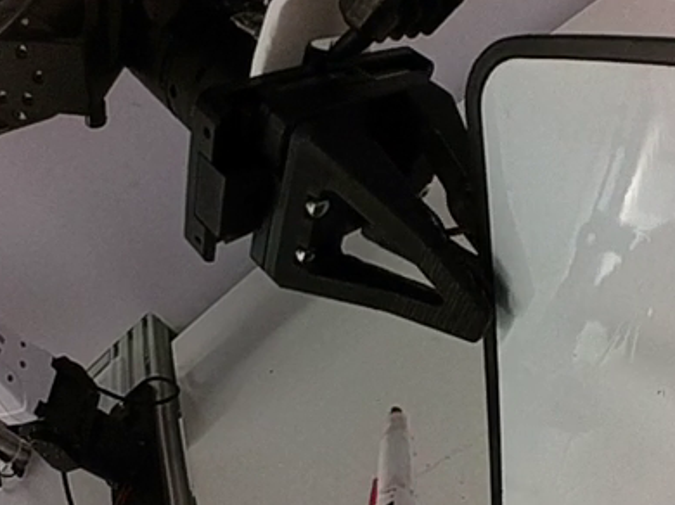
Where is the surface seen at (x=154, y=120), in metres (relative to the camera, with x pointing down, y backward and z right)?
(-0.139, -0.599, -0.193)

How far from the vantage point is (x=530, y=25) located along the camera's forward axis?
0.657 meters

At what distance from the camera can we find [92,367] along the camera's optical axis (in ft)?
2.384

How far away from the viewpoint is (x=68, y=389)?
501mm

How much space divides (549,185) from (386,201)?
0.167 feet

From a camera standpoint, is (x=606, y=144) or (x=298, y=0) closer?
(x=606, y=144)

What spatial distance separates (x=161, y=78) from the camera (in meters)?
0.231

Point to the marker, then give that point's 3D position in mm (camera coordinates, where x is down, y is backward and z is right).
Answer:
(395, 504), at (47, -104, 10)

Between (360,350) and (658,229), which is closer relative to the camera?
(658,229)

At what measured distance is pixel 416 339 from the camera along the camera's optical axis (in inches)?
18.63

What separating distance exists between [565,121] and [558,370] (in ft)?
0.240

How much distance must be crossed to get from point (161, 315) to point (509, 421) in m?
0.600

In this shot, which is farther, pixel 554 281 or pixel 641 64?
pixel 554 281

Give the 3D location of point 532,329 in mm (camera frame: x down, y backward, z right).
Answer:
(22, -165, 56)

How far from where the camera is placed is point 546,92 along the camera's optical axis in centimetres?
13.2

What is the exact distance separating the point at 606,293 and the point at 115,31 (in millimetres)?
217

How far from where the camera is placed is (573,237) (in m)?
0.141

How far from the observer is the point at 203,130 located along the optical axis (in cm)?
17.9
